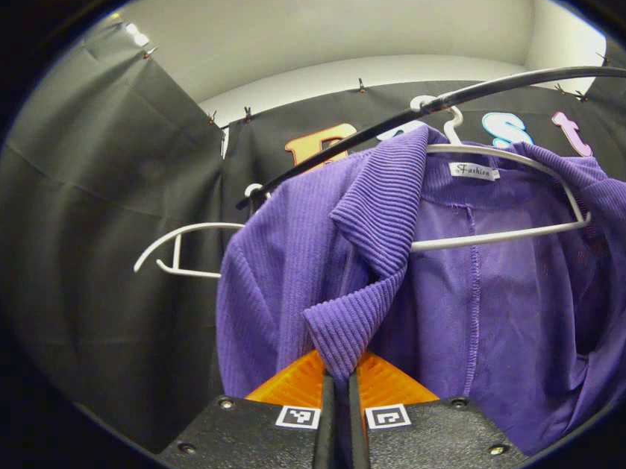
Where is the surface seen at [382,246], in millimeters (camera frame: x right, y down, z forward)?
(34, 7, 113)

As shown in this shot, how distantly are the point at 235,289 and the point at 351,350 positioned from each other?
79 millimetres

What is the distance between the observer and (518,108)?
0.518 metres

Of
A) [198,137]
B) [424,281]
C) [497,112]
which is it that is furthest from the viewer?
[198,137]

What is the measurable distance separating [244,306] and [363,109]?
90.4 centimetres

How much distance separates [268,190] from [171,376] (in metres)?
0.591

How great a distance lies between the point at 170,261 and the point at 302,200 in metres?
0.615

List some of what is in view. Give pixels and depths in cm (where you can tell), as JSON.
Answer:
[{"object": "purple ribbed cardigan", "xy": [315, 256], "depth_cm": 12.8}, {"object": "white wire hanger", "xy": [501, 235]}]

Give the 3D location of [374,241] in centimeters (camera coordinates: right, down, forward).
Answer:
(3.0, 0.4, 11.3)

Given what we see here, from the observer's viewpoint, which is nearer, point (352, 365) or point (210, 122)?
point (352, 365)

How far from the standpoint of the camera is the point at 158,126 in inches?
24.18

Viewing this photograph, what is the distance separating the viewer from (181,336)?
532 millimetres

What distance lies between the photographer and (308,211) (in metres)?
0.140

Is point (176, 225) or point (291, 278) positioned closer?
point (291, 278)

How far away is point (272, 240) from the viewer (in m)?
0.146

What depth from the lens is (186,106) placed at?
0.755m

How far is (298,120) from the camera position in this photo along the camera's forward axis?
2.863 ft

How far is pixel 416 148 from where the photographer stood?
0.140m
